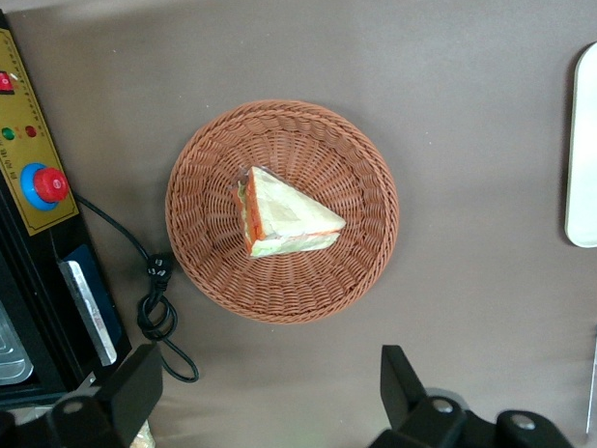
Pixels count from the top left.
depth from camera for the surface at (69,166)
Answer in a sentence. Seen from the camera, the surface at (69,166) lies at a depth of 0.514 m.
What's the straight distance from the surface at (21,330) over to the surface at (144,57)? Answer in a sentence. The real-world distance between the surface at (21,330) and the surface at (144,57) is approximately 0.355 m.
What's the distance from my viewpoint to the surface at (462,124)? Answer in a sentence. The surface at (462,124) lies at roughly 0.479 m from the camera.
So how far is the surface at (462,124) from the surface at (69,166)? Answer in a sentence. The vector from the surface at (462,124) to the surface at (69,166) has a length of 0.527 m.
